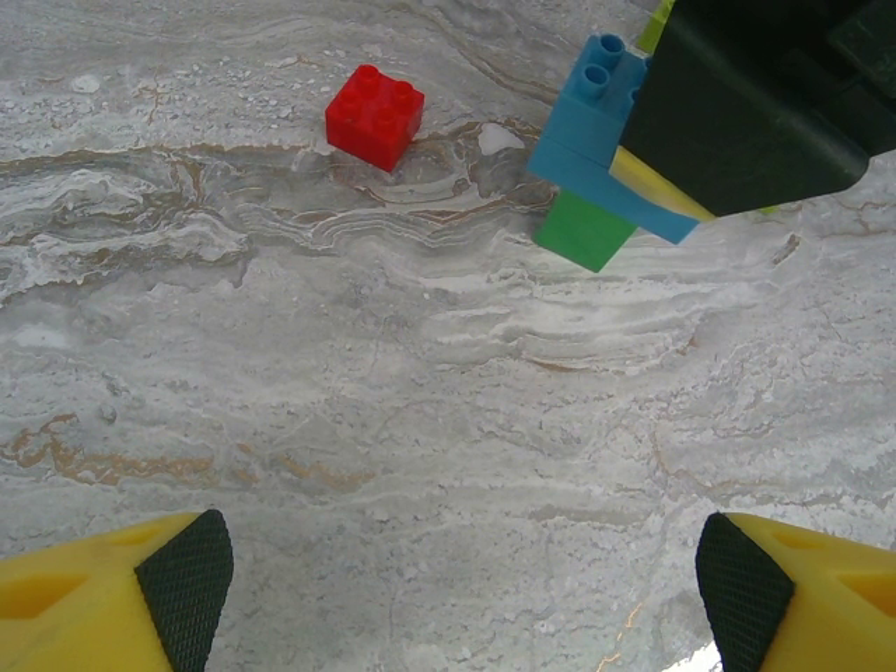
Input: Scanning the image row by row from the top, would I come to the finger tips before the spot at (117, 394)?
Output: no
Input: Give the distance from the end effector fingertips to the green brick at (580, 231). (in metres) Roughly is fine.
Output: roughly 0.16 metres
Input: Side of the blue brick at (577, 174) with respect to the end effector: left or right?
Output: right
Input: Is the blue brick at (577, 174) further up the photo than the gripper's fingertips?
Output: yes
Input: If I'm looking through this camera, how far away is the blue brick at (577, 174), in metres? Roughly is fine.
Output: roughly 0.19 metres
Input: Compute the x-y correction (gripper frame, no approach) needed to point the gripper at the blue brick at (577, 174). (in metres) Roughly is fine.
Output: right by 0.04 metres, up by 0.04 metres
